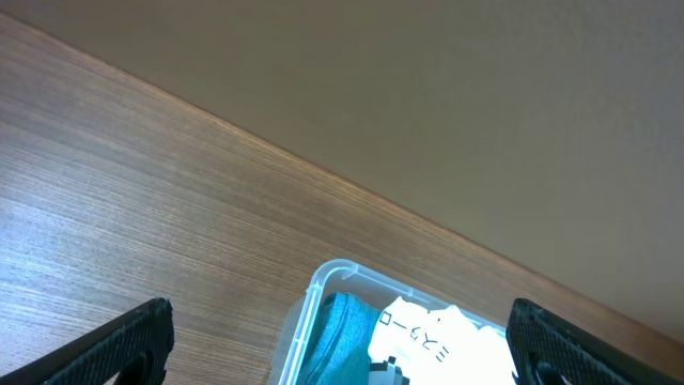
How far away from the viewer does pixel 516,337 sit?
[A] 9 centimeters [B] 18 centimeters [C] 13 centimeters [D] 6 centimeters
[A] 9 centimeters

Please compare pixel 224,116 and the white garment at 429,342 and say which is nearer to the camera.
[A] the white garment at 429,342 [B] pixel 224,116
[A] the white garment at 429,342

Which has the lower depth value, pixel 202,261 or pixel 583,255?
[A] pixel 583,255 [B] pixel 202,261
[B] pixel 202,261

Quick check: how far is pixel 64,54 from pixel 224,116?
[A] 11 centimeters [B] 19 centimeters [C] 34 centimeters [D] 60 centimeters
[B] 19 centimeters

